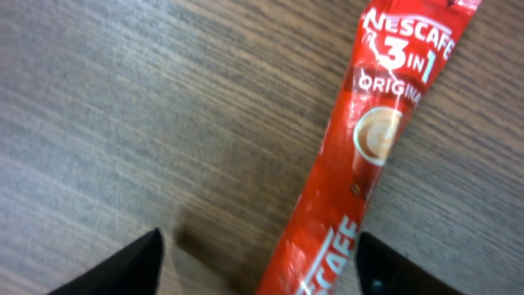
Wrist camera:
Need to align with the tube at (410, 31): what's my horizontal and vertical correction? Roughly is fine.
Needs 4 cm to the right and 7 cm up to point at the tube at (410, 31).
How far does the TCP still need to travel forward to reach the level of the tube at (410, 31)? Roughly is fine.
About 1 cm.
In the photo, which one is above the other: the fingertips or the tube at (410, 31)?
In the photo, the tube at (410, 31) is above the fingertips.
